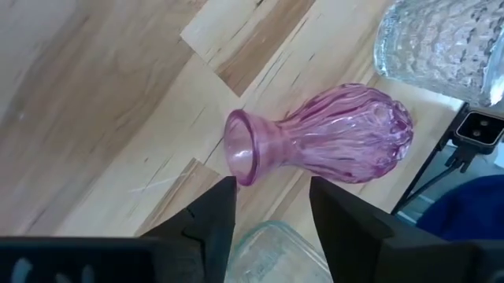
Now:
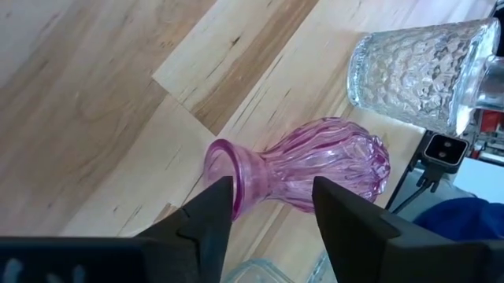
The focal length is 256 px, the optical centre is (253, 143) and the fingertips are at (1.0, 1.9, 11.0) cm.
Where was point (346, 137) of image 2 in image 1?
[364, 103]
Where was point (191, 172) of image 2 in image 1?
[215, 130]
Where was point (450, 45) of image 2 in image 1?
[489, 5]
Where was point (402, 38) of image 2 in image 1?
[437, 1]
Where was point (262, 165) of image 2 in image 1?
[278, 133]
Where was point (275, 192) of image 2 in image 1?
[291, 158]
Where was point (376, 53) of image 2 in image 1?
[408, 18]
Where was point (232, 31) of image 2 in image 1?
out of view
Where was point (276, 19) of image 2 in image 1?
out of view
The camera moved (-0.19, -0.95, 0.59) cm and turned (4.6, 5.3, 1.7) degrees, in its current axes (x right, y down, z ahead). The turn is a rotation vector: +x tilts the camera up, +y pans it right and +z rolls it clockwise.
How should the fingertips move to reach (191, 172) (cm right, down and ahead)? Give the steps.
Match in image 1: (215, 130)
Lens distortion: small
Corrected for the turn = (215, 130) rotated by (-4.6, -5.3, -1.7) degrees = (190, 152)
Disparity in y = 152 − 172 = -20 px
Pixels from centre = 152 − 143 = 9 px
Depth = (focal length × move down − pixels from centre × move ahead) ÷ disparity = (256 × (-0.95) − 9 × 0.59) ÷ (-20) = (-243.2 − 5.31) ÷ (-20) = -248.51 ÷ (-20) = 12.4 cm
Right of the camera = (x − centre x) × depth ÷ focal length = (191 − 253) × 12.4 ÷ 256 = -3.0 cm
Down from the camera = (y − centre y) × depth ÷ focal length = (172 − 143) × 12.4 ÷ 256 = 1.4 cm
From the fingertips = (right, down, depth) − fingertips = (-3.0, 1.4, 12.4) − (1.0, 1.9, 11.0) = (-4.0, -0.5, 1.4) cm
Between the fingers? no
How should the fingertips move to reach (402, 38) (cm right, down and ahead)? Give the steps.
Match in image 1: (437, 1)
Lens distortion: small
Corrected for the turn = (437, 1) rotated by (-4.6, -5.3, -1.7) degrees = (394, 29)
Disparity in y = 29 − 38 = -9 px, too small to triangulate
Depth ≈ 16.9 cm
Right of the camera ≈ 10.0 cm
Down from the camera ≈ -7.0 cm
From the fingertips = (right, down, depth) − fingertips = (10.0, -7.0, 16.9) − (1.0, 1.9, 11.0) = (9.0, -8.9, 5.9) cm
Between the fingers? no
